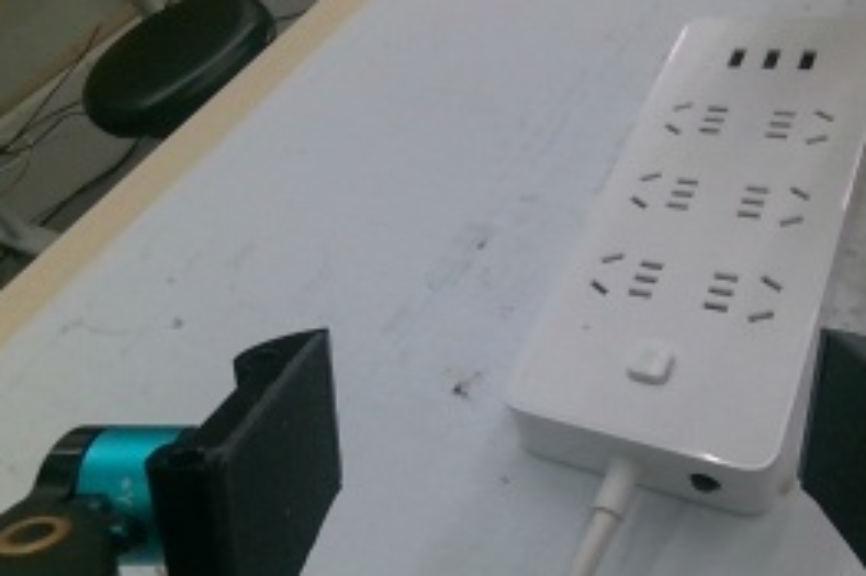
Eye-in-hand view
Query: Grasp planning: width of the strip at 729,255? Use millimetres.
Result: 84 millimetres
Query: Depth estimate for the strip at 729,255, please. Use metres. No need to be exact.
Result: 0.24 metres
